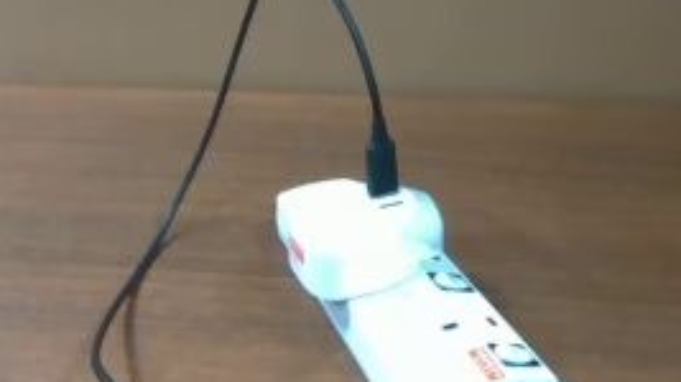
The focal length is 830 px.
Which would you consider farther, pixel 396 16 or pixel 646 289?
pixel 396 16

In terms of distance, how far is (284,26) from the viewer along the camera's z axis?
627 millimetres

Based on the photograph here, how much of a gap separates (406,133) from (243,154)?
0.12m

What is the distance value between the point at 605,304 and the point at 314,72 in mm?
311

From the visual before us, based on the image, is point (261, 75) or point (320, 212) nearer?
point (320, 212)

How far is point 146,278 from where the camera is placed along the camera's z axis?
1.438 feet

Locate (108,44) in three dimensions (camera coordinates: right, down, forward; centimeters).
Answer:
(-18.1, -11.5, 64.5)

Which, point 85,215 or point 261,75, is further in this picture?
point 261,75

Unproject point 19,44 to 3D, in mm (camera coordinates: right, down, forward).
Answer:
(-254, -116, 650)

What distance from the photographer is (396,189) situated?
0.40 meters

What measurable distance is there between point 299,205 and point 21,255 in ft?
0.51

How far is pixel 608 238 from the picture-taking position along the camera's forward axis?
471 mm

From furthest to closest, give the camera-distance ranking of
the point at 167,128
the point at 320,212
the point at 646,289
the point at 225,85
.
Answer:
1. the point at 225,85
2. the point at 167,128
3. the point at 646,289
4. the point at 320,212

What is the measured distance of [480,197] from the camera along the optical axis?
50.8cm

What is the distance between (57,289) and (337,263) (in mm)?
157

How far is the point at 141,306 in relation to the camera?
1.369 ft

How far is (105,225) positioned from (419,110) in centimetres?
25.0

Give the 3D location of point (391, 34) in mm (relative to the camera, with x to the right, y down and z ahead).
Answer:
(39, -120, 626)

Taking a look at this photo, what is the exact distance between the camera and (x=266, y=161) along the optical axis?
1.804ft

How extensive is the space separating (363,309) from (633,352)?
0.422ft

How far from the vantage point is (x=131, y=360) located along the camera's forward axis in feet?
1.26

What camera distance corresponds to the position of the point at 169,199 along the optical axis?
50.8 centimetres

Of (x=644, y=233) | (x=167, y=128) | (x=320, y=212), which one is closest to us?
(x=320, y=212)
